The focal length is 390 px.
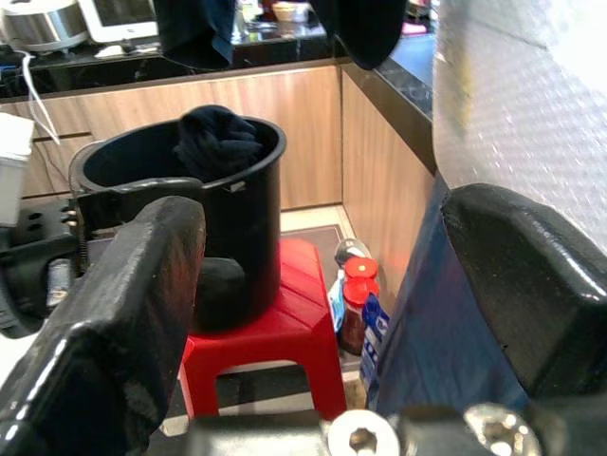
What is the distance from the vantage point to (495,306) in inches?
3.15

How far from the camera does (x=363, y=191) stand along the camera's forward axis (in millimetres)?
1153

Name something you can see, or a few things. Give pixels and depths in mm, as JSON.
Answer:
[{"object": "red stool", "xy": [275, 337], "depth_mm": 615}]

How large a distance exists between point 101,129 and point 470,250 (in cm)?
138.6

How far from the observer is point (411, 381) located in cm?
53.4

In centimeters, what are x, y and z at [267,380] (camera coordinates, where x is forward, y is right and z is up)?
(69.4, -6.4, -28.4)

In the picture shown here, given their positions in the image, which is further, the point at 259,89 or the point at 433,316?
the point at 259,89

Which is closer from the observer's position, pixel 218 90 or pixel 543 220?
pixel 543 220

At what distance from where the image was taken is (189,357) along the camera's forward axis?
61.1 centimetres

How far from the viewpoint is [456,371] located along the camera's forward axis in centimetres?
40.6

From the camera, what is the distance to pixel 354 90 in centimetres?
110.4

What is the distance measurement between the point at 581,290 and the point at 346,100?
1205 millimetres

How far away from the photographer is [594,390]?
0.197 ft

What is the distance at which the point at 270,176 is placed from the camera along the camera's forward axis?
48.2 cm

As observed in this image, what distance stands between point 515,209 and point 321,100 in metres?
1.219

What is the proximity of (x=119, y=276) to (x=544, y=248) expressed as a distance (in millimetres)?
71

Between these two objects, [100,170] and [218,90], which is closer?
[100,170]

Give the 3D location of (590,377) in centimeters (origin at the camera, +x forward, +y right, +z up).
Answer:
(6.0, 4.5, -2.4)
